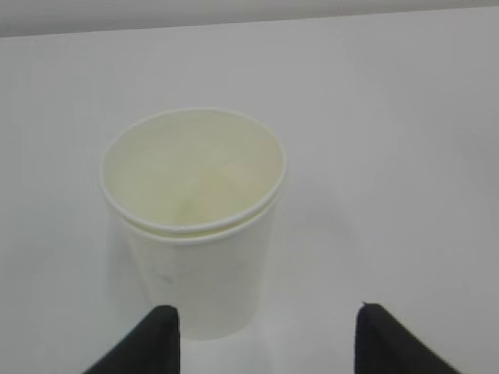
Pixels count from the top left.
The gripper is lined up with the paper cup at (192, 177) once it moves 1.4 inches left and 0.4 inches up.
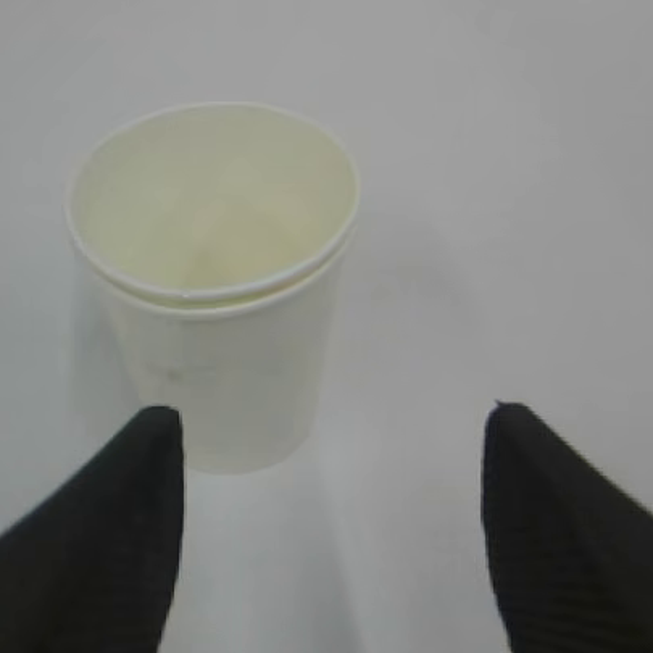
The gripper is lined up with the paper cup at (213, 210) once it moves 1.3 inches left and 0.1 inches up.
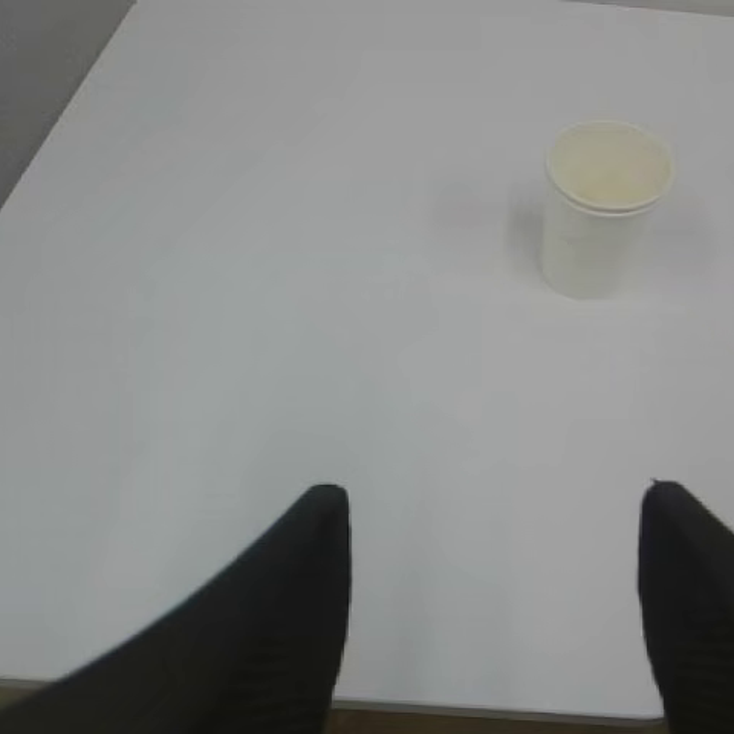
The gripper is lined up with the paper cup at (609, 168) once it moves 2.8 inches right and 0.3 inches up.
